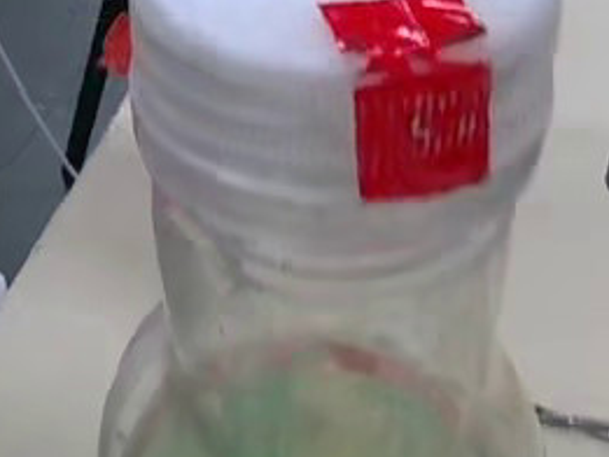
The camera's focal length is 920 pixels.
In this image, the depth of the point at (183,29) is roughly 0.07 m.
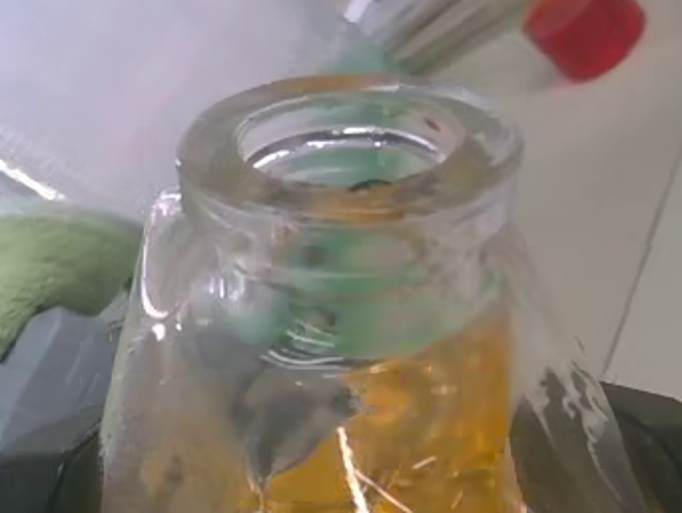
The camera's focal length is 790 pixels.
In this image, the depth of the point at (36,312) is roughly 0.25 m.
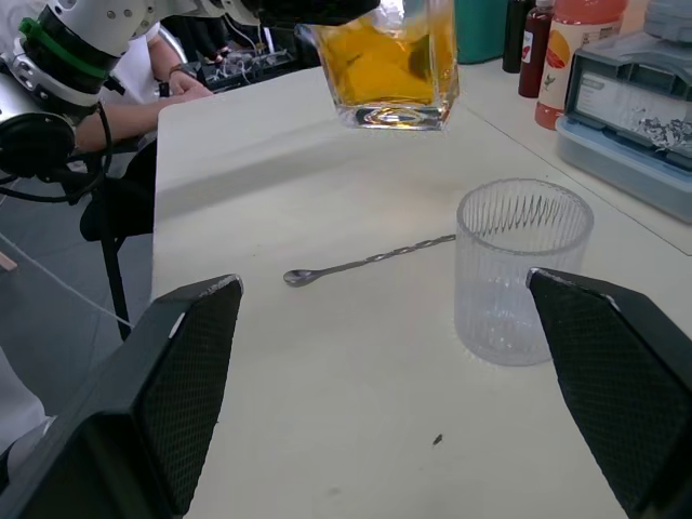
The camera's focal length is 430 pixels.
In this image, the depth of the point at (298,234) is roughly 0.39 m.
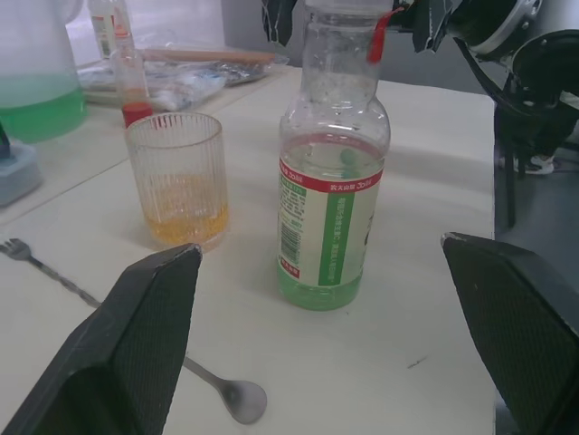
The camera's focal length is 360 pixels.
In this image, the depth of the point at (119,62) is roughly 0.44 m.
